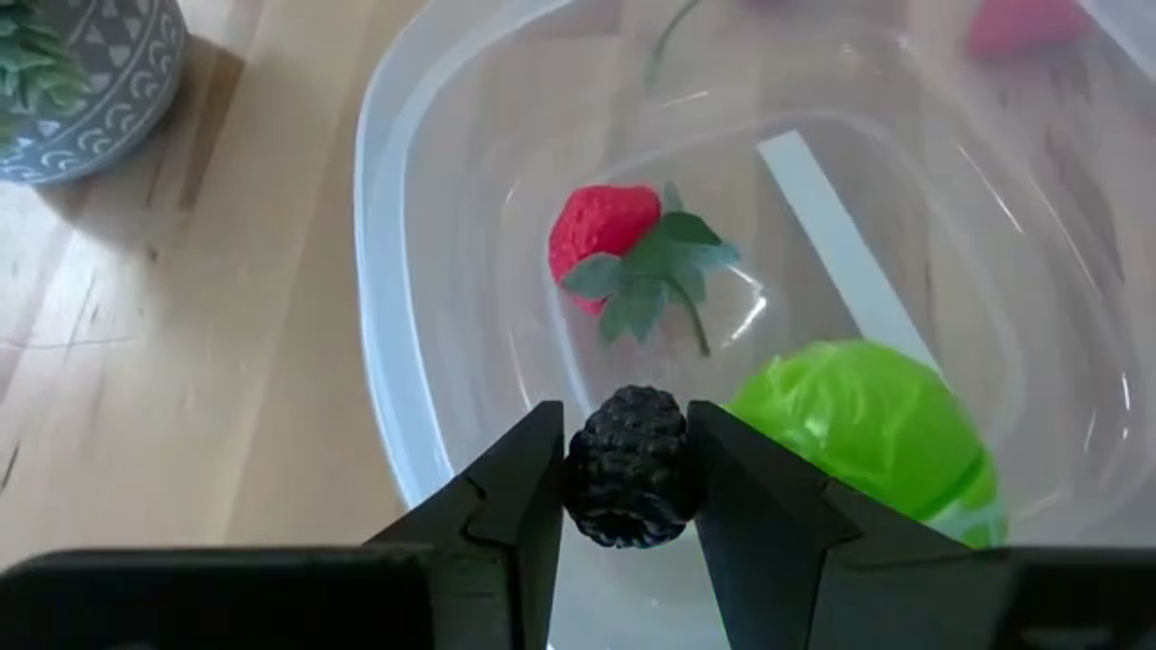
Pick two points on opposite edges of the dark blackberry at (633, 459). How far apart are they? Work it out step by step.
True size ≈ 2.7 cm
Endpoints: (633, 385), (633, 547)
Size in pixels = 547 - 385 = 162 px
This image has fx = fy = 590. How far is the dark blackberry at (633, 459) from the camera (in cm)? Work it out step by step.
Depth = focal length * true size / size in pixels = 590 * 2.7 / 162 = 9.8 cm
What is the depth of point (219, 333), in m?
0.176
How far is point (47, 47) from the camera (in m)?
0.143
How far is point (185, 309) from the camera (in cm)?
18.0
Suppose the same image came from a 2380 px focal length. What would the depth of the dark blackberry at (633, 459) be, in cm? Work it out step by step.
Depth = focal length * true size / size in pixels = 2380 * 2.7 / 162 = 39.7 cm
